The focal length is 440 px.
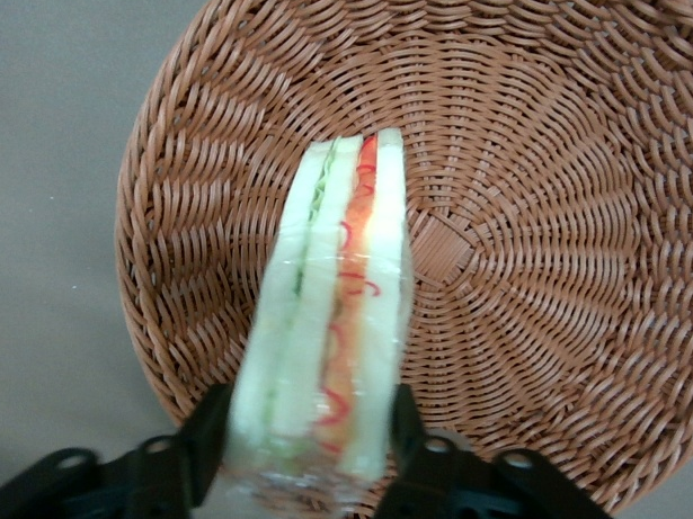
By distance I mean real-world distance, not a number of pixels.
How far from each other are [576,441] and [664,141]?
0.15m

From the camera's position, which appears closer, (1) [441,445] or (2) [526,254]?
(1) [441,445]

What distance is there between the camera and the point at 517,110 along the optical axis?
0.22 meters

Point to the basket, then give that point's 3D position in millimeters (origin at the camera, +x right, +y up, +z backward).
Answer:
(535,202), at (97, 29, -223)

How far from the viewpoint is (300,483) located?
0.452 feet

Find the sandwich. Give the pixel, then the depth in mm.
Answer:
[331,313], 145 mm

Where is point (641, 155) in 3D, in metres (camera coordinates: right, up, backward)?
(0.148, 0.052, -0.219)

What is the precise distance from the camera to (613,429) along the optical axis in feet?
0.72

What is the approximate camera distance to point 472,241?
0.23 metres

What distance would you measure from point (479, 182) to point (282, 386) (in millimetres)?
147

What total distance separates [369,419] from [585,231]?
0.16 metres

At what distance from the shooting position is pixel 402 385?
0.496 ft

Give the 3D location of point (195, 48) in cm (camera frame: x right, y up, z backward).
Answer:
(-6.1, 8.6, -17.7)

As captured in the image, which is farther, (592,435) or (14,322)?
(14,322)

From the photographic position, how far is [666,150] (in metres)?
0.21

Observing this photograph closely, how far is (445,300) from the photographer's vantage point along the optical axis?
0.23 metres

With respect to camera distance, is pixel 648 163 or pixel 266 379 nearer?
pixel 266 379

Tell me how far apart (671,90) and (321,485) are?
0.22 m

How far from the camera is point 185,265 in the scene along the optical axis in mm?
211
